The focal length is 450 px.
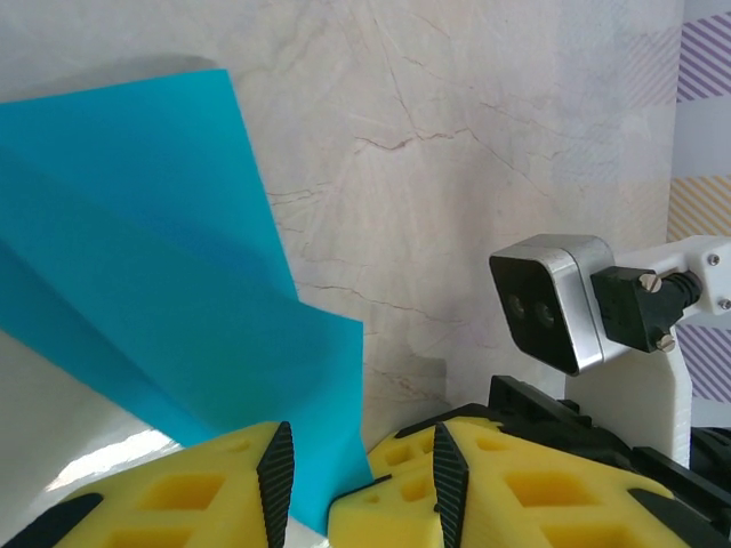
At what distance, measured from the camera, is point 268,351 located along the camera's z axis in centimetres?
12.4

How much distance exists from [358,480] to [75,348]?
0.311 ft

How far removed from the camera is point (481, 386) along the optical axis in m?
0.222

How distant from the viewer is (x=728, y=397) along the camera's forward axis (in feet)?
1.701

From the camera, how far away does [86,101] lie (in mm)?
91

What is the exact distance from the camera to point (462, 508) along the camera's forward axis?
71mm

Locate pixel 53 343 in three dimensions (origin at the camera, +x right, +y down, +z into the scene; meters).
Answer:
(-0.063, 0.014, 0.091)

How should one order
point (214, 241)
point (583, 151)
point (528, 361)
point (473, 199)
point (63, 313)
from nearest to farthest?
point (63, 313) < point (214, 241) < point (473, 199) < point (528, 361) < point (583, 151)

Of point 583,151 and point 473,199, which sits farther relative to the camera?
point 583,151

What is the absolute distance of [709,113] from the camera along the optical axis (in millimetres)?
498

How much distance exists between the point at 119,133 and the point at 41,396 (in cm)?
5.7

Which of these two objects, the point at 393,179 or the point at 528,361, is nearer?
the point at 393,179

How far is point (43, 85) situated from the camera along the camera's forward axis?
0.287 ft

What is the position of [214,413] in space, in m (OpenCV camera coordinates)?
(-0.038, 0.036, 0.116)

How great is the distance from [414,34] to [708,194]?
1.679ft

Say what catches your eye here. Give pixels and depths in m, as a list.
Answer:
- paper (149, 263): 0.101 m

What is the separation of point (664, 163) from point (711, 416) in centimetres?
31.4

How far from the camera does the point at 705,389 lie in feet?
1.747
